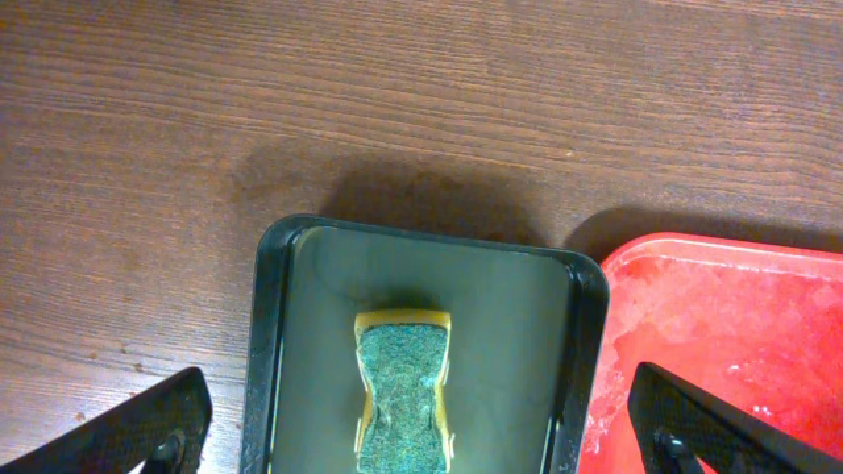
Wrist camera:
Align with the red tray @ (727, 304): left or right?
right
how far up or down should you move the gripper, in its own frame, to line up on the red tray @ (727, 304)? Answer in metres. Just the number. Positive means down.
0.081
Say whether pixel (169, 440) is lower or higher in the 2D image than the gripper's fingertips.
lower
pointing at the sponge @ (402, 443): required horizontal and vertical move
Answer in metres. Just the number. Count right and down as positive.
(-0.011, 0.141)
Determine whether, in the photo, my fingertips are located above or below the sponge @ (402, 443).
above
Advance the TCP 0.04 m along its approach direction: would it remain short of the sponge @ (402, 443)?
yes
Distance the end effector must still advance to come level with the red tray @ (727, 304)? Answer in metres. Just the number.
0.149
